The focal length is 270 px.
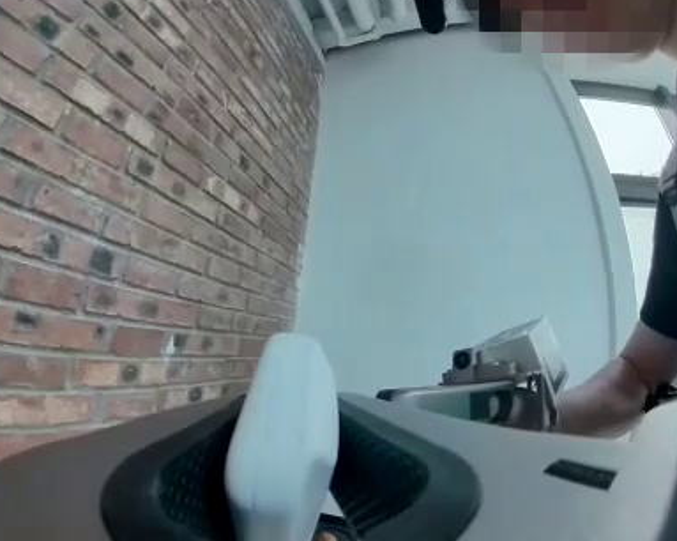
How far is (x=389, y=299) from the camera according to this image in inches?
34.26

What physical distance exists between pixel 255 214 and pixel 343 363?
544mm

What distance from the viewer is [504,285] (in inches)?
30.75

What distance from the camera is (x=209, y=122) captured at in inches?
19.87

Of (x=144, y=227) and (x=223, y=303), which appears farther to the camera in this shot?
(x=223, y=303)

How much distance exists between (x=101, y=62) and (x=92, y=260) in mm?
328

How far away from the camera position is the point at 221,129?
546 mm

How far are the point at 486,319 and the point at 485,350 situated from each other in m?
0.604

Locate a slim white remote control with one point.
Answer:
(283, 455)

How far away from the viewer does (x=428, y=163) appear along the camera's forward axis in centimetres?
94.7

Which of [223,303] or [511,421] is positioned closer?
[511,421]

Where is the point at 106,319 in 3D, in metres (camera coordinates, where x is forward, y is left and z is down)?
(0.311, 0.349, 0.078)

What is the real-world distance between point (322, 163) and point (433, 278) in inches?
25.17

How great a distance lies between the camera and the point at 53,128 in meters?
0.208

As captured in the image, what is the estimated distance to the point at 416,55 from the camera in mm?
1097

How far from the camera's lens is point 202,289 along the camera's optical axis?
51.2 cm

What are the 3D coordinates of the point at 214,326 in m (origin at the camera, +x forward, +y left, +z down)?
(0.550, 0.275, 0.128)

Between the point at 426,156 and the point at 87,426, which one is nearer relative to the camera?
the point at 87,426
